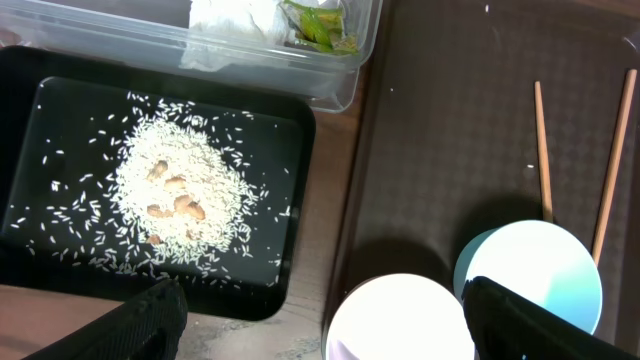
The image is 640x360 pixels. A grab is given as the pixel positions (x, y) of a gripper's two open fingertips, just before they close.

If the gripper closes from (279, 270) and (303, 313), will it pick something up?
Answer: No

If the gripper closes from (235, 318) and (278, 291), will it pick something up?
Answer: No

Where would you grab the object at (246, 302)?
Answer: [[243, 283], [270, 326]]

